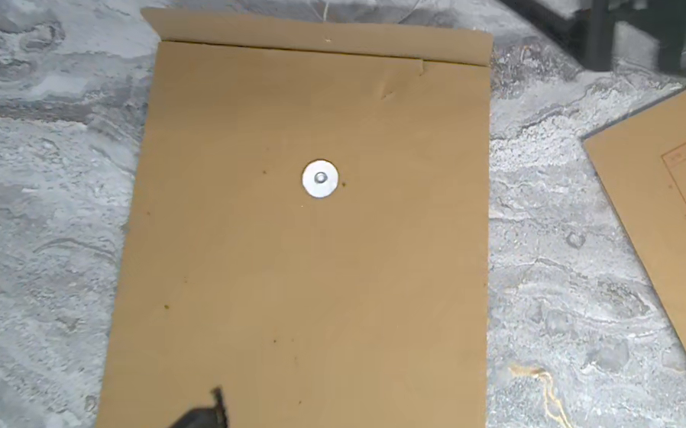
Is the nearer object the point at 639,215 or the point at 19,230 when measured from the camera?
the point at 639,215

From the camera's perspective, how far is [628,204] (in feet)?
1.12

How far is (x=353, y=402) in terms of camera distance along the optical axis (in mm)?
355

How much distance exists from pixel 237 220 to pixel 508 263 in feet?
0.61

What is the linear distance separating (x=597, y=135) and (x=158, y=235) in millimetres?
312

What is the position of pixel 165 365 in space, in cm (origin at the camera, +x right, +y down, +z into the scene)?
(-10.3, 8.5, 37.1)

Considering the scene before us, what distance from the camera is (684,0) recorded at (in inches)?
5.95

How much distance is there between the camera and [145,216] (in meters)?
0.38

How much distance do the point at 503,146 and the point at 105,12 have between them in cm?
29.8

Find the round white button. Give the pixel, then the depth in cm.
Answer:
[318, 180], 37.2 cm

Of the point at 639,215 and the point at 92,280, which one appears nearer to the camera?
the point at 639,215

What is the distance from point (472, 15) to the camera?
1.229ft

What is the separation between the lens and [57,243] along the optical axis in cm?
39.1

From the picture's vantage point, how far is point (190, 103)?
386 millimetres

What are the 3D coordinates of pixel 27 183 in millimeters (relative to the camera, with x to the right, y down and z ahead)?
(-196, -23, 397)

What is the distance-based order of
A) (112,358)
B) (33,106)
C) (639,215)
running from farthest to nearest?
(33,106) → (112,358) → (639,215)

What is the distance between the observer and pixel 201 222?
0.38m

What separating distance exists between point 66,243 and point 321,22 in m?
0.21
